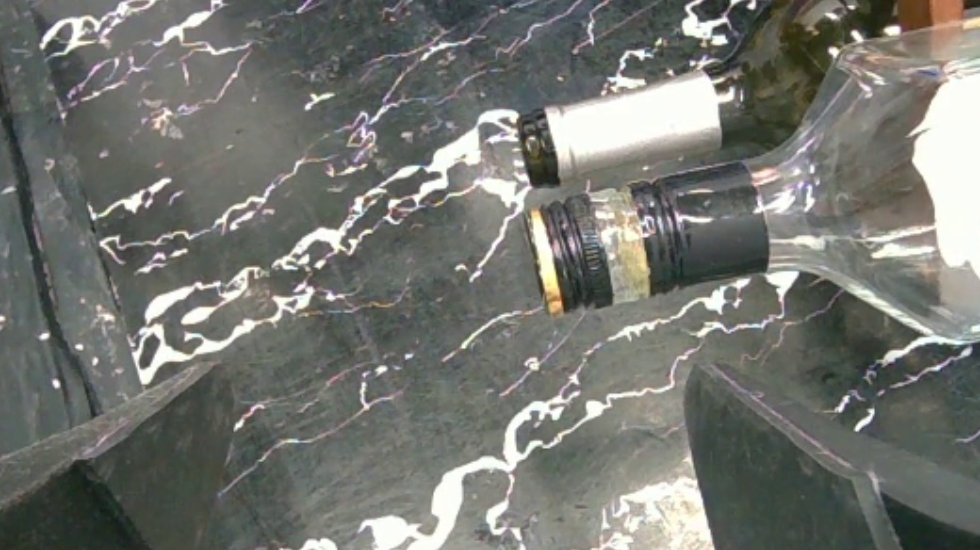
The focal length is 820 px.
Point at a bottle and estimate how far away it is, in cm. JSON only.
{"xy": [969, 189], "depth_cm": 17.2}
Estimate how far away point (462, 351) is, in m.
0.36
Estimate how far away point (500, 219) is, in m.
0.38
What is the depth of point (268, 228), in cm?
40.0
